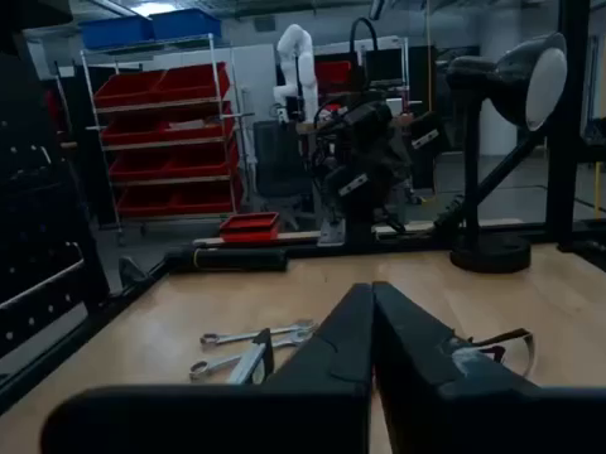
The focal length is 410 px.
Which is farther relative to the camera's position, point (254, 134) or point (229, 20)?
point (229, 20)

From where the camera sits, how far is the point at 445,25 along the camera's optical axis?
4.639 m

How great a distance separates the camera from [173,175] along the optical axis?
3622 mm

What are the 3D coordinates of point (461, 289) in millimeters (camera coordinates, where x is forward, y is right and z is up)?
(568, 227, -90)

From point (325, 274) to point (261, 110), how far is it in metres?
3.491

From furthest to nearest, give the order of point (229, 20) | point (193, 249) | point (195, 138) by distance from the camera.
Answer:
point (229, 20)
point (195, 138)
point (193, 249)

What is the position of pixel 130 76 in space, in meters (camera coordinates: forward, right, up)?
(3.613, -1.471, 1.294)

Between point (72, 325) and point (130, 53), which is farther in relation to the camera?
point (130, 53)

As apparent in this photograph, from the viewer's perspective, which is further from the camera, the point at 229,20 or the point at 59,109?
the point at 229,20

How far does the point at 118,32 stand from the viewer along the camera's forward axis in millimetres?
3479

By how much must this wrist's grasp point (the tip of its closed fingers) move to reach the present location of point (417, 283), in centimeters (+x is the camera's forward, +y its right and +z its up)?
(50.0, 15.6, -6.5)

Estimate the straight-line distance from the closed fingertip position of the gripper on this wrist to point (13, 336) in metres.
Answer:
0.501

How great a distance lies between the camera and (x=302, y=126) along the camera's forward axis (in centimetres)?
265.7

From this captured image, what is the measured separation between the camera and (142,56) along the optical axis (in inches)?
146.85

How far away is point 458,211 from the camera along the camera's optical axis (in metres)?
0.722

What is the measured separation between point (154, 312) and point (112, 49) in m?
3.610

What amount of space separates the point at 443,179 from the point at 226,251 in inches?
170.17

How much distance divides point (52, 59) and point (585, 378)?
4.732 meters

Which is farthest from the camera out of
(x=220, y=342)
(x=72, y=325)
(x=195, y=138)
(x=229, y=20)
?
(x=229, y=20)

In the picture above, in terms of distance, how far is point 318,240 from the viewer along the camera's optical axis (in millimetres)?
819

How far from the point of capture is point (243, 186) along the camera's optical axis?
3.872m

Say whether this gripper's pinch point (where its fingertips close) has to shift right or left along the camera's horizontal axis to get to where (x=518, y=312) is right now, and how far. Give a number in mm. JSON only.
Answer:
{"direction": "right", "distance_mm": 252}

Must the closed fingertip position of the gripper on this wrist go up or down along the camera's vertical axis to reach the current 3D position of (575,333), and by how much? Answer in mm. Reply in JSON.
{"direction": "down", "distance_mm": 99}

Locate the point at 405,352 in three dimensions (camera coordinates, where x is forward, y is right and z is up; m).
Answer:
(0.070, 0.018, -0.022)

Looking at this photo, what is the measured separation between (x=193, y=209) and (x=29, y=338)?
3246 millimetres

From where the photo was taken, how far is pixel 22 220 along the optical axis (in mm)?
504

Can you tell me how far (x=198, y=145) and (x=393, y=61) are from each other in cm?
190.4
